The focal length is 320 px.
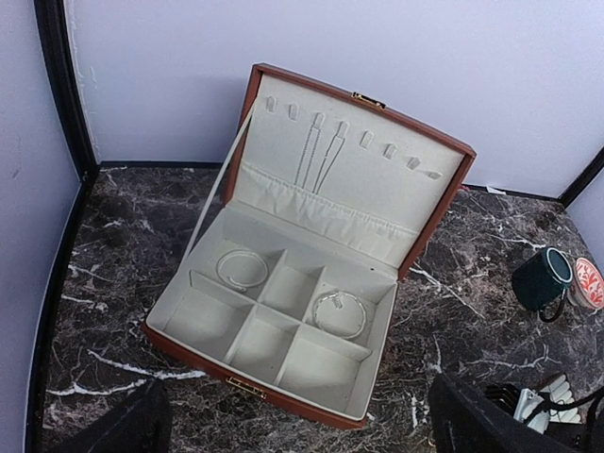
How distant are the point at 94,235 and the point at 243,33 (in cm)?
33.4

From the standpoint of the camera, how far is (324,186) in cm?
34.9

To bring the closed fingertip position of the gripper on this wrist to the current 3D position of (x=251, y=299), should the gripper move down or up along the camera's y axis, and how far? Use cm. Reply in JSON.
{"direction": "down", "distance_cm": 2.3}

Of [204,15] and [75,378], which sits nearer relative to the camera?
[75,378]

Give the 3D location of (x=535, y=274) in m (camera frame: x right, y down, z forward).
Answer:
(0.396, 0.076, 0.425)

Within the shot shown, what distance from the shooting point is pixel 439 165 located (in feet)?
0.97

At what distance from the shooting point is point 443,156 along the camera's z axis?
289mm

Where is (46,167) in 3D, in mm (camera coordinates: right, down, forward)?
(-350, -85, 361)

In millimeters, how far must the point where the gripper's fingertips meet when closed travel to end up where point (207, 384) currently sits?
260

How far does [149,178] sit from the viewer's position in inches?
18.30

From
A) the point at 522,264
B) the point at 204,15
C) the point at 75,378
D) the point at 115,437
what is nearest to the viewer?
the point at 115,437

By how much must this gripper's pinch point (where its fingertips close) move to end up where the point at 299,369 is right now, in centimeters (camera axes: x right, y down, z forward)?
(0.4, 10.1, 24.0)

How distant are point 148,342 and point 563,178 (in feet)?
3.31

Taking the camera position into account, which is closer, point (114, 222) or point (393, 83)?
point (114, 222)

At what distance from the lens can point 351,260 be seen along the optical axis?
36.8cm

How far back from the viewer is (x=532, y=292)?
431mm

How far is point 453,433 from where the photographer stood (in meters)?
0.07

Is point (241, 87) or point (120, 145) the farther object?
point (120, 145)

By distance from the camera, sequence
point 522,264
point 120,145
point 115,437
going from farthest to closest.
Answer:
point 522,264
point 120,145
point 115,437

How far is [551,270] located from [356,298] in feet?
1.08

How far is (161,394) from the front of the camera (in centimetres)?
8.7

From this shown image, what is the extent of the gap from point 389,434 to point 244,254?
280 millimetres

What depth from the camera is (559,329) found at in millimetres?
431

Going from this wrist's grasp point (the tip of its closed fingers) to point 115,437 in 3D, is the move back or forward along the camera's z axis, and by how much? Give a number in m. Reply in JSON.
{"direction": "back", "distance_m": 0.034}

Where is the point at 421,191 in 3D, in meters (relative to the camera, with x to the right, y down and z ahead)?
(0.131, -0.038, 0.316)

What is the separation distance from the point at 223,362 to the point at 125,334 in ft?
0.41

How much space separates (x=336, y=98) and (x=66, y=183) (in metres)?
0.43
